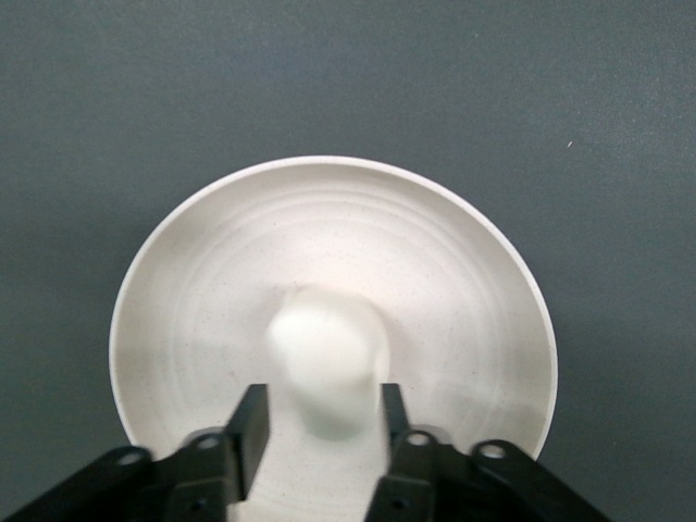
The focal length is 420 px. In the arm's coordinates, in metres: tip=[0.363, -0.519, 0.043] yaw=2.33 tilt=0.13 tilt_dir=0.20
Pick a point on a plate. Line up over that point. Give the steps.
Plate: pixel (368, 228)
Spot straight below the gripper: (333, 386)
Error right in the image ≈ 0.016 m
Error up in the image ≈ 0.072 m
Image right, in the arm's axes = (cos(yaw), sin(yaw)) = (cos(2.33), sin(2.33)) = (-0.688, 0.725)
Image up, in the arm's axes = (-sin(yaw), cos(yaw)) = (-0.725, -0.688)
Move = error right · image right + error up · image up = 0.016 · (-0.688, 0.725) + 0.072 · (-0.725, -0.688) = (-0.063, -0.038) m
Goal = tip + move = (0.363, -0.519) + (-0.063, -0.038) = (0.300, -0.557) m
Length of the move = √((-0.063)² + (-0.038)²) = 0.074 m
Lined up already (within 0.02 m)? 0.074 ≥ 0.02, so no
